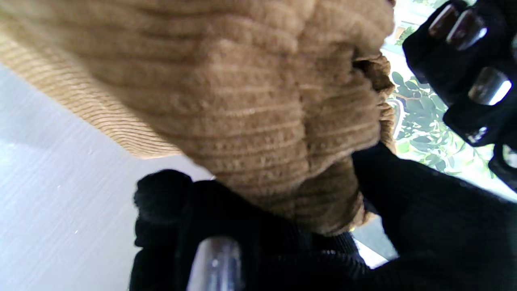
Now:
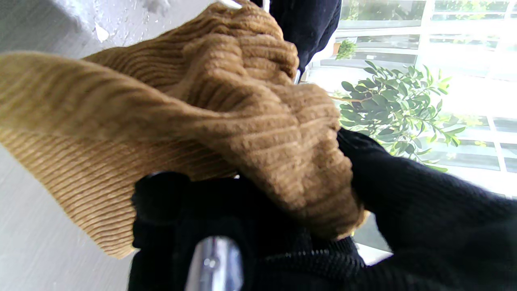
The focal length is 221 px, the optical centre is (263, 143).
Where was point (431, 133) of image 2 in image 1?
[469, 156]
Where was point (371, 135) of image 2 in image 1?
[405, 138]
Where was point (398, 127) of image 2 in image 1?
[437, 138]
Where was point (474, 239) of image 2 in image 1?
on the gripper
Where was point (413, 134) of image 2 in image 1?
[450, 151]
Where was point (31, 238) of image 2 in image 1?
[44, 137]
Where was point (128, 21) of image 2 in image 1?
out of view
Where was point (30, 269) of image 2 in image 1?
[38, 167]
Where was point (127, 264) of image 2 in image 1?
[131, 189]
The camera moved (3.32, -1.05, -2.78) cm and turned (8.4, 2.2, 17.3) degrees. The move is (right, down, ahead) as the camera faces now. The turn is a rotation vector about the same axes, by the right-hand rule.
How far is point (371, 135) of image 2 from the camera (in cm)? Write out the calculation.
Match in image 1: (405, 138)
Lens distortion: small
With the camera's turn undone = (405, 138) rotated by (-8.4, -2.2, -17.3) degrees = (390, 130)
Disparity in x = 390 − 371 = 19 px
Pixels from centre = 390 − 263 = 127 px
Depth = (focal length × move right − pixels from centre × move ahead) ÷ disparity = (221 × 3.32 − 127 × (-2.78)) ÷ 19 = (733.72 − (-353.06)) ÷ 19 = 1086.78 ÷ 19 = 57.2 cm
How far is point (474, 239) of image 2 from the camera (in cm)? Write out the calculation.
Match in image 1: it moves with the camera, so can't triangulate
Depth ≈ 4.8 cm
